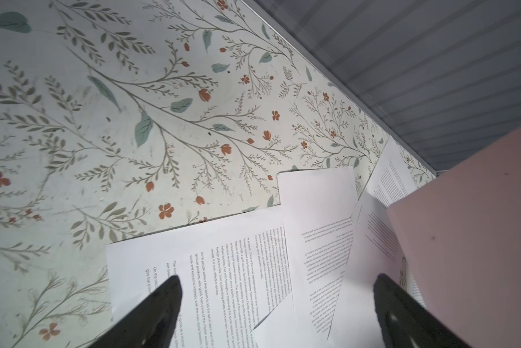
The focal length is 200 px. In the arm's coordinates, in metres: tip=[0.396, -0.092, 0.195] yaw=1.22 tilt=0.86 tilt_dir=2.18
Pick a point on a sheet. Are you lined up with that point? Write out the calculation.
Sheet: pixel (225, 256)
Going straight down, the gripper lands at: (194, 245)
Error right in the image ≈ 0.041 m
Error up in the image ≈ -0.016 m
Image right, in the arm's axes = (cos(yaw), sin(yaw)) = (cos(1.22), sin(1.22)) = (0.344, 0.939)
Image up, in the arm's axes = (-sin(yaw), cos(yaw)) = (-0.939, 0.344)
Move = error right × image right + error up × image up = 0.041 × (0.344, 0.939) + (-0.016) × (-0.939, 0.344) = (0.029, 0.033) m
New position = tip + move = (0.396, -0.092) + (0.029, 0.033) = (0.425, -0.059) m
Distance to move = √(0.029² + 0.033²) = 0.044 m
Lined up (within 0.02 m)? 0.044 ≥ 0.02, so no
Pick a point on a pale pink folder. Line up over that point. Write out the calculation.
Pale pink folder: pixel (474, 225)
Going straight down, the gripper lands at: (194, 245)
Error right in the image ≈ 0.275 m
Error up in the image ≈ 0.021 m
Image right, in the arm's axes = (cos(yaw), sin(yaw)) = (cos(1.22), sin(1.22)) = (0.344, 0.939)
Image up, in the arm's axes = (-sin(yaw), cos(yaw)) = (-0.939, 0.344)
Move = error right × image right + error up × image up = 0.275 × (0.344, 0.939) + 0.021 × (-0.939, 0.344) = (0.075, 0.265) m
New position = tip + move = (0.396, -0.092) + (0.075, 0.265) = (0.471, 0.173) m
Distance to move = √(0.075² + 0.265²) = 0.275 m
Lined up before moving (within 0.02 m)? 0.275 ≥ 0.02, so no
